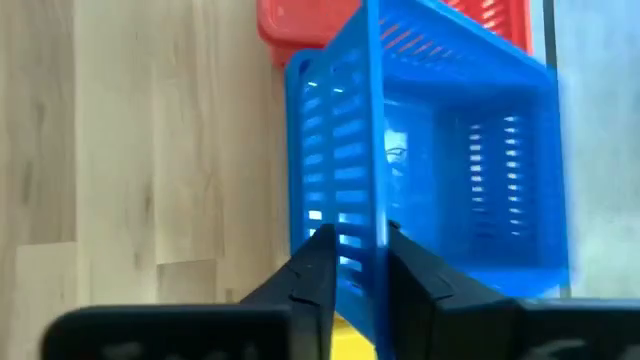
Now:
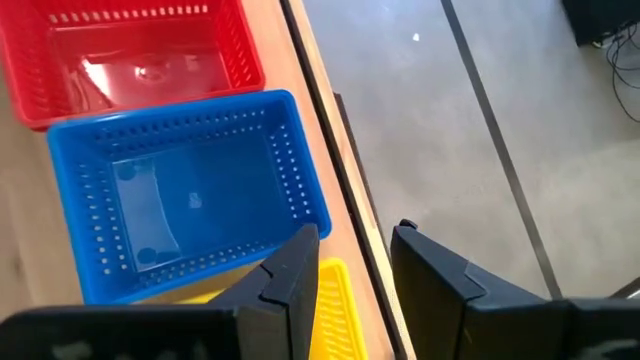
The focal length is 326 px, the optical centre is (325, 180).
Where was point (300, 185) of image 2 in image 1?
[514, 199]
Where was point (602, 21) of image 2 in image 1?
out of view
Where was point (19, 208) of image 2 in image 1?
[163, 131]
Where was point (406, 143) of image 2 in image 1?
hidden
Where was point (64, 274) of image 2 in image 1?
[193, 224]
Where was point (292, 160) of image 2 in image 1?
[510, 165]
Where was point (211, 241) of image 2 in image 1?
hidden
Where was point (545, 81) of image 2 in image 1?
[625, 128]
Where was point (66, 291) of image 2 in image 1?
[192, 244]
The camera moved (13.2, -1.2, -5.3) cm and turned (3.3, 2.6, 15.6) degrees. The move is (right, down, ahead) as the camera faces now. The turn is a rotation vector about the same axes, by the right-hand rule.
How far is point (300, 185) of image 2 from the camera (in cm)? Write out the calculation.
Match in image 1: (514, 199)
Lens distortion: small
With the camera's turn undone = (514, 199) rotated by (-3.3, -2.6, -15.6) degrees = (496, 169)
Disparity in x = 496 - 300 = 196 px
Pixels from centre = 496 - 325 = 171 px
Depth = (focal length × move right - pixels from centre × move ahead) / disparity = (326 × 13.2 - 171 × (-5.3)) / 196 = (4303.2 - (-906.3)) / 196 = 5209.5 / 196 = 26.6 cm
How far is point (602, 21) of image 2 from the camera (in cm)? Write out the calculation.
Match in image 1: out of view, so can't triangulate
Estimated depth ≈ 196.0 cm
